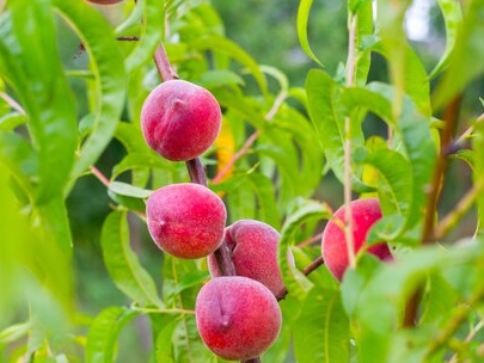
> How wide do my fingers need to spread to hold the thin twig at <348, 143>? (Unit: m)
Approximately 0.004m
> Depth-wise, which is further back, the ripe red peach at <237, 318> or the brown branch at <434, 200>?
The ripe red peach
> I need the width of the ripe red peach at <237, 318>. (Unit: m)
Approximately 0.070m
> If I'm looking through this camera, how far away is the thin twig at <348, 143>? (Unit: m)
Approximately 0.879m
